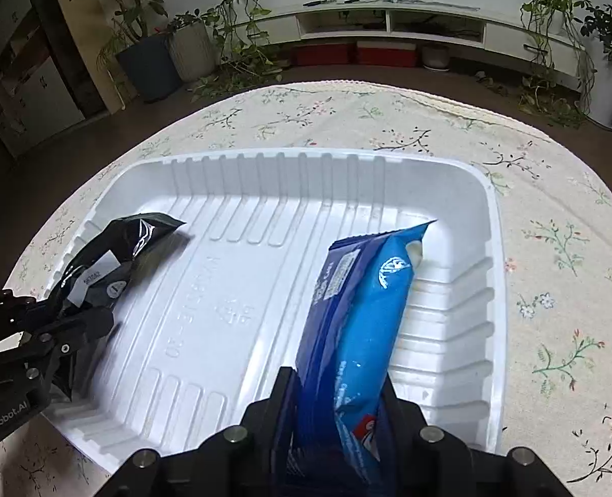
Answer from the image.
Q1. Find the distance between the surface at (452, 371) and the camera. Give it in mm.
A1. 105mm.

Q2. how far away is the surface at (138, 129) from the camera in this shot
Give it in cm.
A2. 173.7cm.

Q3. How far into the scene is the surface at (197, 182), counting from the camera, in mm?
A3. 219mm.

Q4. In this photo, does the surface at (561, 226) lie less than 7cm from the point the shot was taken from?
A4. Nope.

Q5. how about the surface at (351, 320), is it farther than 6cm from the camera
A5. Yep.

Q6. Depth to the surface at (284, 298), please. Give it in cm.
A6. 15.7cm.

